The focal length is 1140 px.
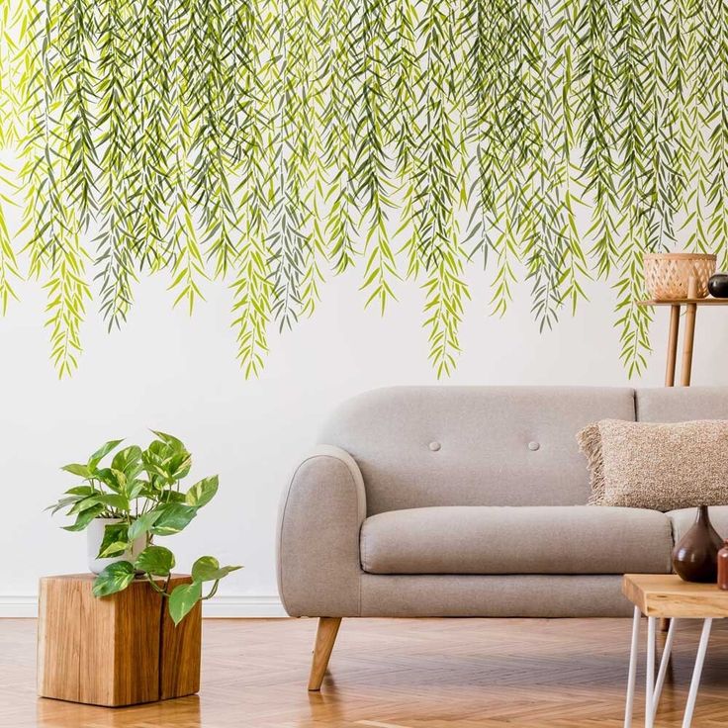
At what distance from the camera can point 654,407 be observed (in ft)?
12.1

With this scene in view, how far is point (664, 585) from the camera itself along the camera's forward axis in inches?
87.5

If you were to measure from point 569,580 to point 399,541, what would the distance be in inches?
17.9

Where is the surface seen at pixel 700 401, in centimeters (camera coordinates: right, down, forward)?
(109, 12, 369)

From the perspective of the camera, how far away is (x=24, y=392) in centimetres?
434

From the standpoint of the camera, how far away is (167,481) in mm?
2924

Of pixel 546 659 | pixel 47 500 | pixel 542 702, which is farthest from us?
pixel 47 500

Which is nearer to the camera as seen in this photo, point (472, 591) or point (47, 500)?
point (472, 591)

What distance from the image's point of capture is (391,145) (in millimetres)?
4453

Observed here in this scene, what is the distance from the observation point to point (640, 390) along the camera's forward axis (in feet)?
12.3

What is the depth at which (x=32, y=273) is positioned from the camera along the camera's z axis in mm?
4340

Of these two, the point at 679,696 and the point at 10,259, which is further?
the point at 10,259

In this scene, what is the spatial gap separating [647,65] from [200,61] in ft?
5.75

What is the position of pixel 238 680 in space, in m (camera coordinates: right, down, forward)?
(-0.34, 0.86, 3.12)

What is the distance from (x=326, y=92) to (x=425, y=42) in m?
0.44

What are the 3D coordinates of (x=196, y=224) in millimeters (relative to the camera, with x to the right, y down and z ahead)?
(-643, -537, 4379)

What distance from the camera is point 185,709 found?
2.75m

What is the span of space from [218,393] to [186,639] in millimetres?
1602

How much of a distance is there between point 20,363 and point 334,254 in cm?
127

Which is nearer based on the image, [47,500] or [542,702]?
[542,702]

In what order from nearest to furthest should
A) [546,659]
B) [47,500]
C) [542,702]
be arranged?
1. [542,702]
2. [546,659]
3. [47,500]

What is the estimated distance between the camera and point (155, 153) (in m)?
4.34

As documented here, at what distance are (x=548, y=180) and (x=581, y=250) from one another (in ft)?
1.00
